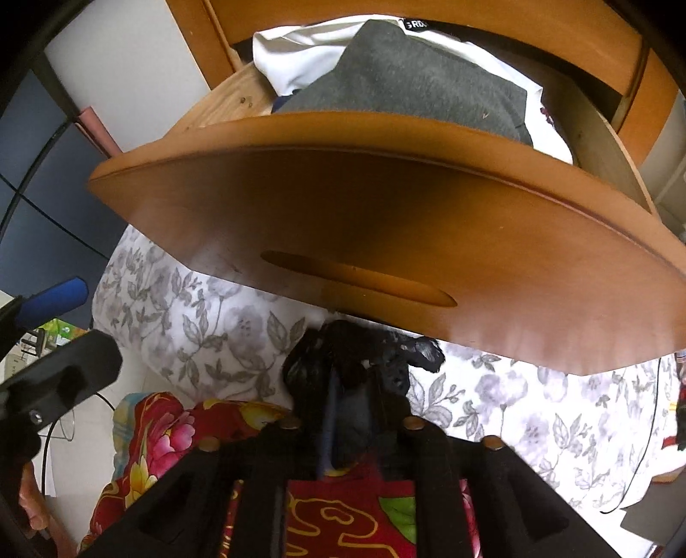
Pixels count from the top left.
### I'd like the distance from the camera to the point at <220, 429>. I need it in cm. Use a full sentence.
The distance from the camera to the point at <220, 429> is 16.3 centimeters.

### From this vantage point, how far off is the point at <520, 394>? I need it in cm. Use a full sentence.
The z-distance from the camera to the point at <520, 394> is 25.2 centimeters.

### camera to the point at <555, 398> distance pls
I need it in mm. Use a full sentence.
The z-distance from the camera to the point at <555, 398> is 239 millimeters.

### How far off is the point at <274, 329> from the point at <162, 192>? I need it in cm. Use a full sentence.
distance from the point at <162, 192> to the point at <274, 329> is roughly 25.0 centimeters

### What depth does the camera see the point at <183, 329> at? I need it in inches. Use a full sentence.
The point at <183, 329> is at a depth of 13.7 inches.

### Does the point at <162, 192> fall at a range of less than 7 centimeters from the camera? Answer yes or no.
No

